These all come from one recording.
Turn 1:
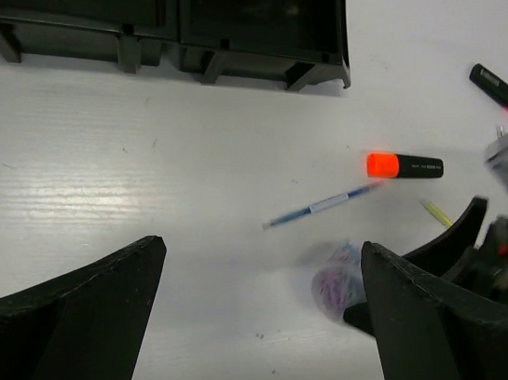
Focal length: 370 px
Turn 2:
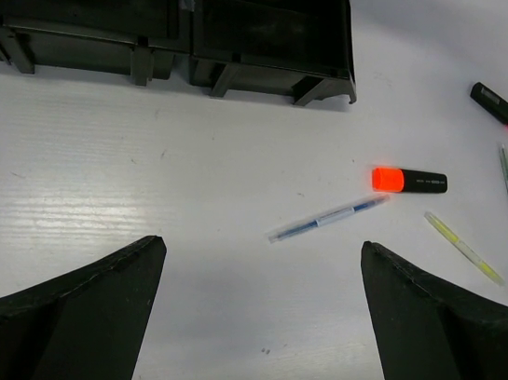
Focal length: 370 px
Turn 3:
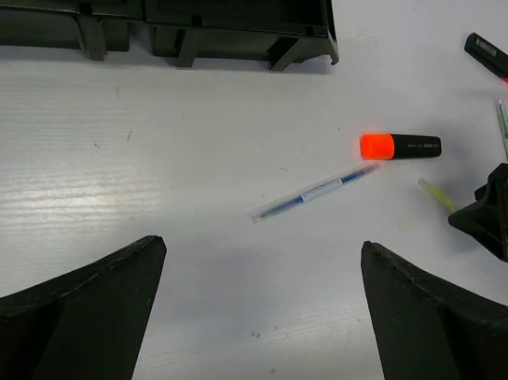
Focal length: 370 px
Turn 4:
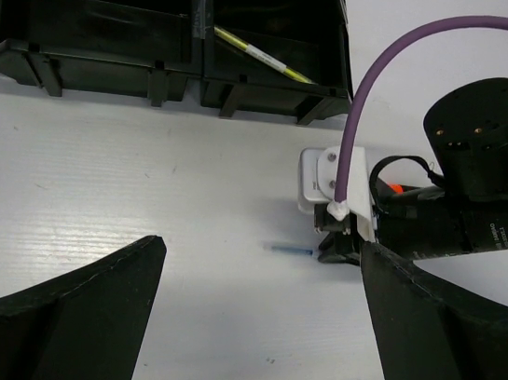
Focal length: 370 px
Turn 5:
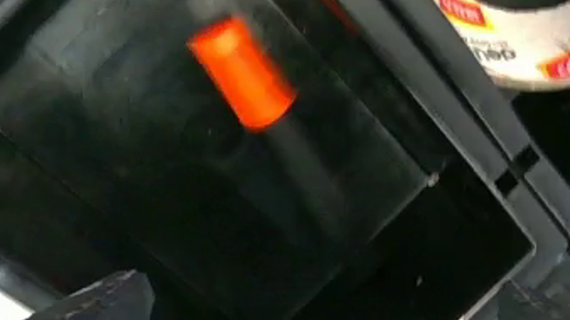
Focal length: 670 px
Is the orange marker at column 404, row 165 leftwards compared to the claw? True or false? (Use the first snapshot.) False.
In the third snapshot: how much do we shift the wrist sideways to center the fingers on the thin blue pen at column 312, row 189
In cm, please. Around 4.3 centimetres right.
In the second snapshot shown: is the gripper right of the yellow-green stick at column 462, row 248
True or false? False.
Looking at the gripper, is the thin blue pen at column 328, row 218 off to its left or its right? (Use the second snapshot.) From what I can see, right.
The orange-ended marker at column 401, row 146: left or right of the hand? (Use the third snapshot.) Right, that's it.
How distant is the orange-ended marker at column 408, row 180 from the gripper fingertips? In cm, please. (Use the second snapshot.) 31.8 centimetres from the fingertips.
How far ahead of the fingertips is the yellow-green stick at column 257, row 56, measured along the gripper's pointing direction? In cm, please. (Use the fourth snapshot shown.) 30.6 centimetres.
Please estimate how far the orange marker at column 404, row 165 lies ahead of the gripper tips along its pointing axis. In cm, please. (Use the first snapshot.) 22.1 centimetres forward.
